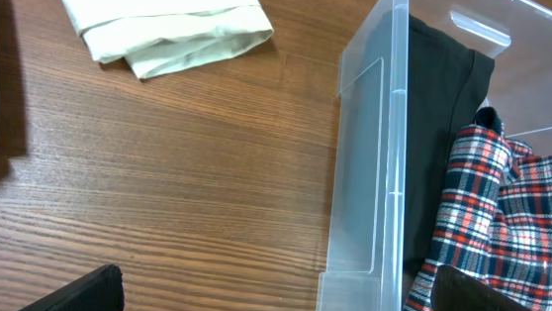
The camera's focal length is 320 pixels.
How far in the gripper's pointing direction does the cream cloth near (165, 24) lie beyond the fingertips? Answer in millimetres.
251 mm.
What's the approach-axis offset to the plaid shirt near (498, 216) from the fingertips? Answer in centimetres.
21.5 cm.
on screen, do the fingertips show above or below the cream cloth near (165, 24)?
Below.
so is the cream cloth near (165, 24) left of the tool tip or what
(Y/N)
Y.
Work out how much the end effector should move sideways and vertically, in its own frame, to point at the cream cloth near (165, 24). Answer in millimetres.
Left 106 mm, then up 61 mm.
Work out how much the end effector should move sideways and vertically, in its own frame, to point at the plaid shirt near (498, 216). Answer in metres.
Right 0.235 m, then down 0.127 m.
